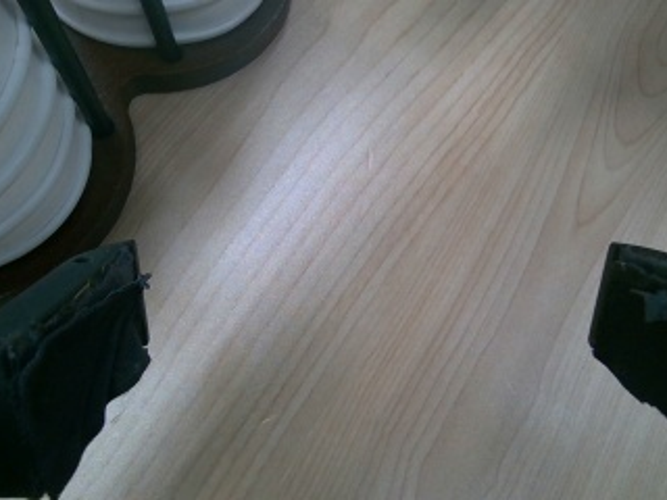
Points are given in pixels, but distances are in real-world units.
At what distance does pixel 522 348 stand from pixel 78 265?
138 millimetres

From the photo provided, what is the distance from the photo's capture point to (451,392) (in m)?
0.148

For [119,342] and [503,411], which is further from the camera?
[503,411]

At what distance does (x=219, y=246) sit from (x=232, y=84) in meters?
0.066

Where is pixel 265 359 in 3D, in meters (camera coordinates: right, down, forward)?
(-0.022, 0.035, 0.143)

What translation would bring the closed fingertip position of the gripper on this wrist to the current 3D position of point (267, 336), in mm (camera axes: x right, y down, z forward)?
(-28, 20, 32)

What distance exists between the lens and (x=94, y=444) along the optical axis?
0.129 metres

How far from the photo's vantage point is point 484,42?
0.644 feet

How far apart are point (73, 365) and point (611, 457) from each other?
161 millimetres

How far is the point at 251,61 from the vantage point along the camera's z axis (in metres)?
0.176

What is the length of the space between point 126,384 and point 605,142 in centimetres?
19.6

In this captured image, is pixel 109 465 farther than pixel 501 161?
No

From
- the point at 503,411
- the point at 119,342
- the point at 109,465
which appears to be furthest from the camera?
the point at 503,411

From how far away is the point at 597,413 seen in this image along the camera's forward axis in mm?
152

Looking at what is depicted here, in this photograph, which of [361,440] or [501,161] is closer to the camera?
[361,440]

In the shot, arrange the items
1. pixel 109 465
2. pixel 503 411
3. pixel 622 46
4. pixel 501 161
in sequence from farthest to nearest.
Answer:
pixel 622 46 → pixel 501 161 → pixel 503 411 → pixel 109 465

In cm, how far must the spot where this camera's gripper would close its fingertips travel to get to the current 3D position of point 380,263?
4.6

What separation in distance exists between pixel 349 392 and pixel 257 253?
0.180 ft

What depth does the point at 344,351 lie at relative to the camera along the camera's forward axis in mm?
147

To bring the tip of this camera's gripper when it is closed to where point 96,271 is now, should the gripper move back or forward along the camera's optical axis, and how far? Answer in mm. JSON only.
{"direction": "back", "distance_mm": 39}

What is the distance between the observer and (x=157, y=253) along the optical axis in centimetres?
14.9

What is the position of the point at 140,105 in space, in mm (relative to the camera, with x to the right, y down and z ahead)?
(-72, -54, 165)

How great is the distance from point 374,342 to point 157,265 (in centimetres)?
7.6

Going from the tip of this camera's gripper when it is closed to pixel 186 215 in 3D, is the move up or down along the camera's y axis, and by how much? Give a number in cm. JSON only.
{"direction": "up", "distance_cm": 1.9}

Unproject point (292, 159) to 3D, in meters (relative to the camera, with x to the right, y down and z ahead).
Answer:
(-0.015, -0.033, 0.167)

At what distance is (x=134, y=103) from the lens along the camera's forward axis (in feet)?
0.541

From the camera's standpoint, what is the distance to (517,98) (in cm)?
18.9
